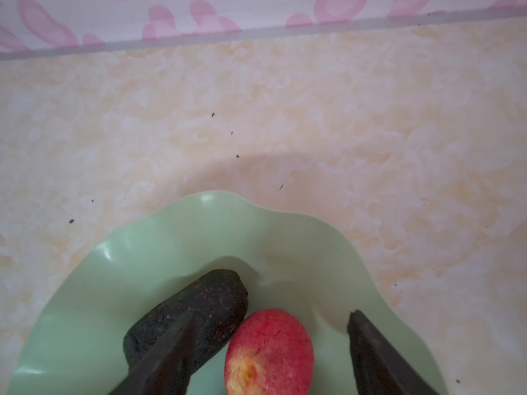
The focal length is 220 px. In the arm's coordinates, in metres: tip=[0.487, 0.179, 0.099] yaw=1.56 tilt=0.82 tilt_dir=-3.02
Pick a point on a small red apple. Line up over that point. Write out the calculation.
Small red apple: at (270, 349)
Where the gripper would land: (278, 310)
Gap right in the picture ~ -0.004 m
Gap up in the picture ~ -0.018 m
Picture right, in the arm's axes = (cos(yaw), sin(yaw)) = (cos(1.56), sin(1.56)) = (0.011, 1.000)
Picture up, in the arm's axes = (-sin(yaw), cos(yaw)) = (-1.000, 0.011)
Move = gap right * picture right + gap up * picture up = -0.004 * (0.011, 1.000) + (-0.018) * (-1.000, 0.011) = (0.018, -0.004) m
Target = tip + move = (0.487, 0.179) + (0.018, -0.004) = (0.505, 0.175) m
Distance to move = sqrt(0.018**2 + (-0.004)**2) = 0.018 m
Already lined up (within 0.02 m)? 0.018 < 0.02, so yes
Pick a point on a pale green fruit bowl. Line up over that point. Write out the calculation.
Pale green fruit bowl: at (156, 268)
Where the gripper would land: (278, 310)
Gap right in the picture ~ -0.080 m
Gap up in the picture ~ 0.025 m
Picture right, in the arm's axes = (cos(yaw), sin(yaw)) = (cos(1.56), sin(1.56)) = (0.011, 1.000)
Picture up, in the arm's axes = (-sin(yaw), cos(yaw)) = (-1.000, 0.011)
Move = gap right * picture right + gap up * picture up = -0.080 * (0.011, 1.000) + 0.025 * (-1.000, 0.011) = (-0.026, -0.080) m
Target = tip + move = (0.487, 0.179) + (-0.026, -0.080) = (0.461, 0.099) m
Distance to move = sqrt((-0.026)**2 + (-0.080)**2) = 0.084 m
Already lined up (within 0.02 m)? 0.084 >= 0.02, so no
